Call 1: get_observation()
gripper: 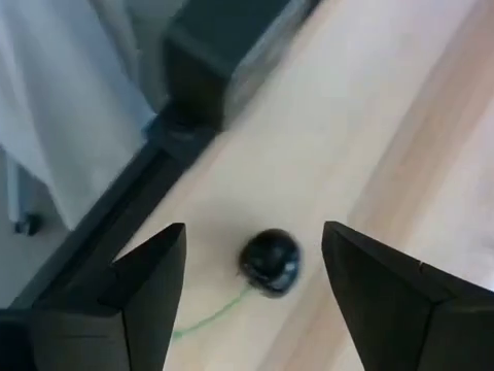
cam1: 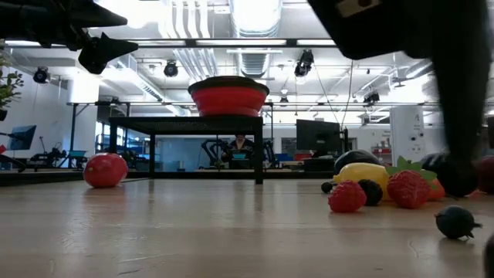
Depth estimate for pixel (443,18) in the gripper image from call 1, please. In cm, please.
17.7 centimeters from the camera.
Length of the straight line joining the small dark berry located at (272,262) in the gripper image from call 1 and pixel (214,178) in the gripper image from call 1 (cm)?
About 4.2 centimeters, straight-line.
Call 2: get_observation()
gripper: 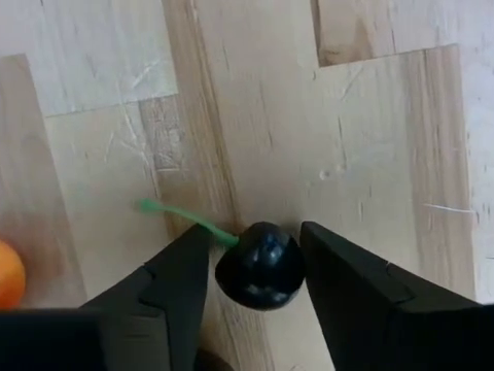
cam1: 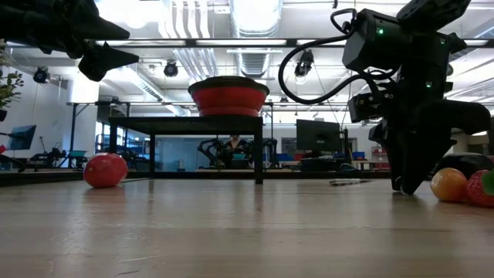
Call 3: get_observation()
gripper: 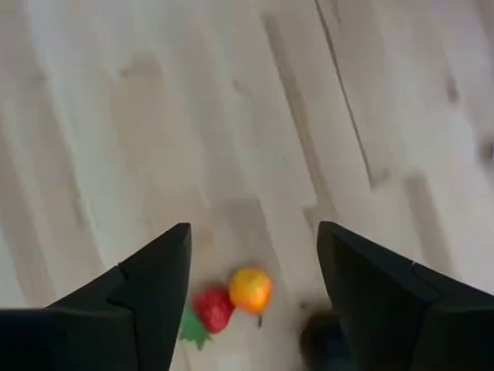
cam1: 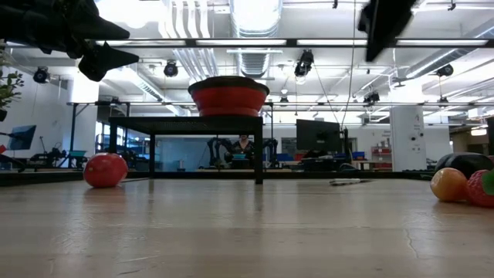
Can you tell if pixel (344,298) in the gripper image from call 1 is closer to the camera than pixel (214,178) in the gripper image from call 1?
yes
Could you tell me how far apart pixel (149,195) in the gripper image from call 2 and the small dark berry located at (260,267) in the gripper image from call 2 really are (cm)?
I'd say 4.2 centimeters.
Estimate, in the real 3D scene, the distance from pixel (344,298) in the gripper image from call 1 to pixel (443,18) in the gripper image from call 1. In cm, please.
About 16.2 centimeters apart.
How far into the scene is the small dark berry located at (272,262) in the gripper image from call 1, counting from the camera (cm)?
Maybe 13.4 centimeters.
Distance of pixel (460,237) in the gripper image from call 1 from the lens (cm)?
15.9 centimeters.
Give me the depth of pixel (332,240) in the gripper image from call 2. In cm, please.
Depth: 9.0 centimeters.
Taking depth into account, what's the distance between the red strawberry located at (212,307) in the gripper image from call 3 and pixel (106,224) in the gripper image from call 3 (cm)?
I'd say 10.5 centimeters.
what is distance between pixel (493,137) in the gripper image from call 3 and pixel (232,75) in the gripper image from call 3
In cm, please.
It's about 21.1 centimeters.
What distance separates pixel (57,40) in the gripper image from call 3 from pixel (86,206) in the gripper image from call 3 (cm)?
approx 13.4 centimeters
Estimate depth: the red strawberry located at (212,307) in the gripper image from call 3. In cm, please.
I'd estimate 23.9 centimeters.
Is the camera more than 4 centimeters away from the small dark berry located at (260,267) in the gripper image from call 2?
yes
